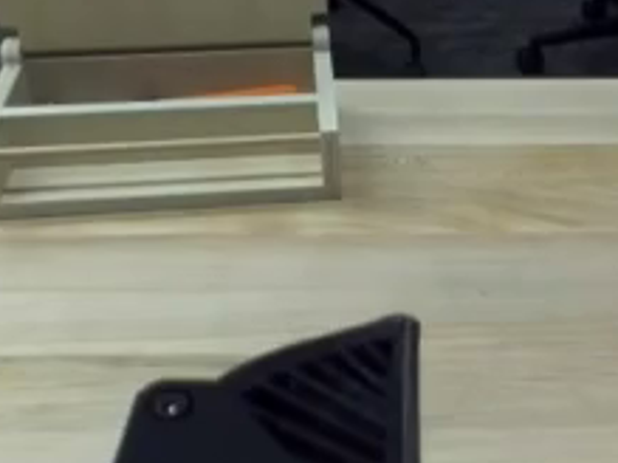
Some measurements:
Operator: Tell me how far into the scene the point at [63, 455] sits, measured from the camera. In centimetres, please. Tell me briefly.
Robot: The estimated depth of the point at [63, 455] from the camera is 41.5 cm.
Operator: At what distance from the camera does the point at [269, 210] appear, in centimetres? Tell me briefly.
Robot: Along the camera's viewing axis, the point at [269, 210] is 55.7 cm out.
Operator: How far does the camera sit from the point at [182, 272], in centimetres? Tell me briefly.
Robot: The point at [182, 272] appears at a camera distance of 51.5 cm.
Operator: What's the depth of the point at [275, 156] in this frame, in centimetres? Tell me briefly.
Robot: The range from the camera to the point at [275, 156] is 58.3 cm.
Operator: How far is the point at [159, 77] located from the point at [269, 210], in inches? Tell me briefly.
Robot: The distance of the point at [159, 77] from the point at [269, 210] is about 5.2 in.
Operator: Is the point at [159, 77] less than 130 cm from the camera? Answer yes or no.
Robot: yes
